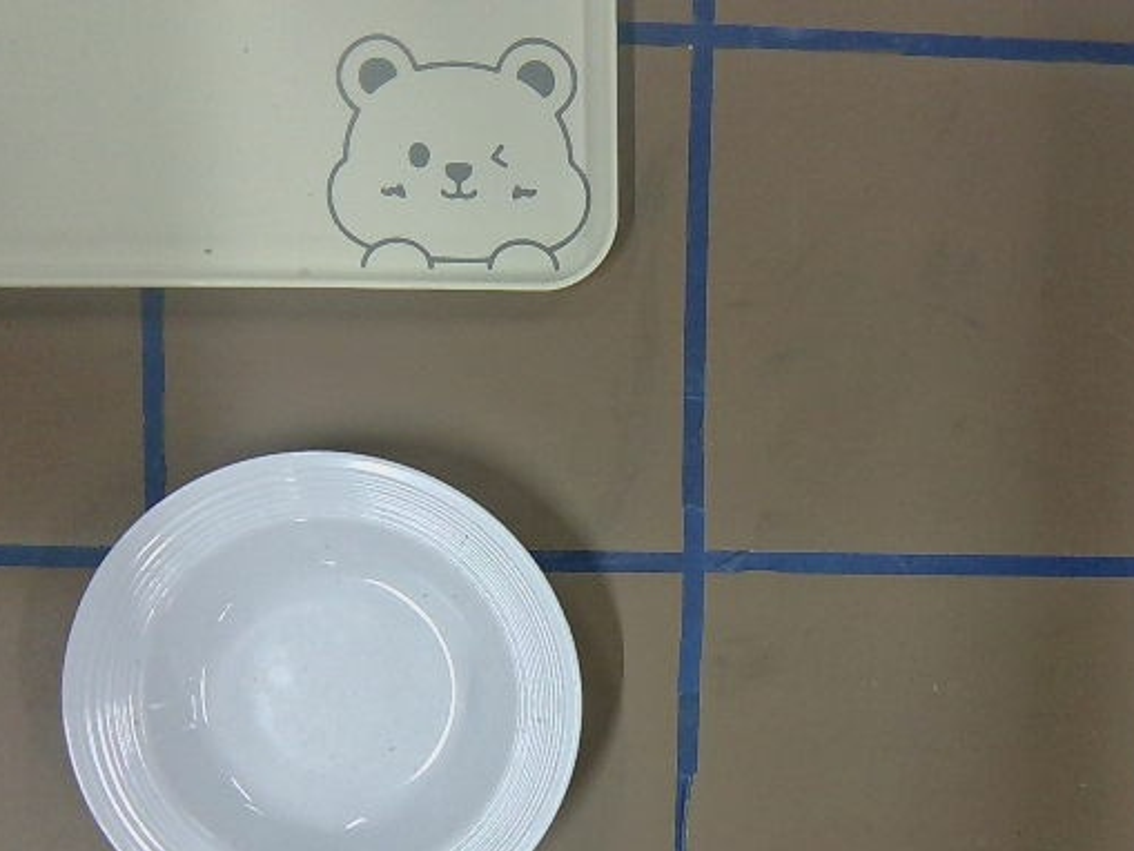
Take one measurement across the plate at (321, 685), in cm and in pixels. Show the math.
Physical size ≈ 22.3 cm
Edges: (86, 799), (552, 599)
Apparent size = √((552 - 86)² + (799 - 599)²) = 507 px
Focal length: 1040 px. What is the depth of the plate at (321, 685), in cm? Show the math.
Distance from the camera = focal length · physical size / apparent size = 1040 · 22.3 / 507 = 45.7 cm
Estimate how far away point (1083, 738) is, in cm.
50.9
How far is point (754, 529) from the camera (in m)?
0.490
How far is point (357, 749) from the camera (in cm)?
48.3
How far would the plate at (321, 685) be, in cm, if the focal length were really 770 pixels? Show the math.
Distance from the camera = focal length · physical size / apparent size = 770 · 22.3 / 507 = 33.9 cm
